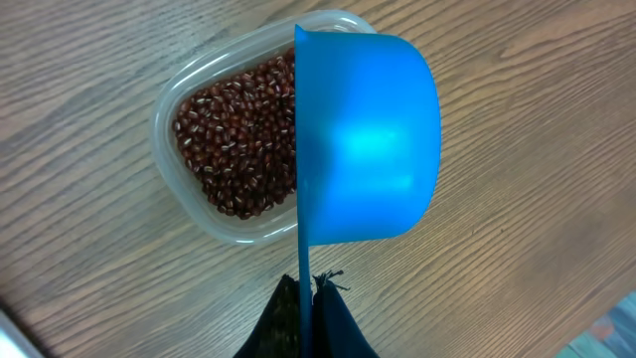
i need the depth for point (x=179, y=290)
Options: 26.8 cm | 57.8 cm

26.8 cm

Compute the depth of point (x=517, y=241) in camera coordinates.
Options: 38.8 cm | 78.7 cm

38.8 cm

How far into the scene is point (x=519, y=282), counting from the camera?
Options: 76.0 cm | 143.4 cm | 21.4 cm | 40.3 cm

40.3 cm

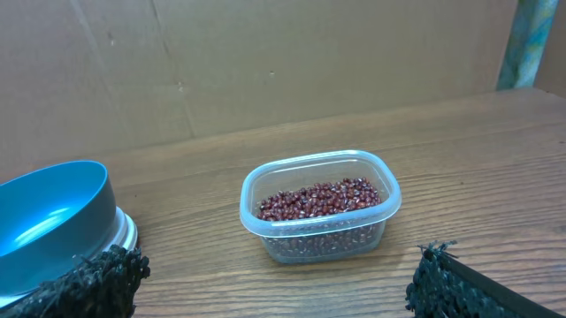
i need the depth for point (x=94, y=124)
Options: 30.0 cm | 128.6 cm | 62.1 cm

62.1 cm

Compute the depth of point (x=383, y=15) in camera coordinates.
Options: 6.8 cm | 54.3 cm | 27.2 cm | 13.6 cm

54.3 cm

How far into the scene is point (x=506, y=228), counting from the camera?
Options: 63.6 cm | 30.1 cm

30.1 cm

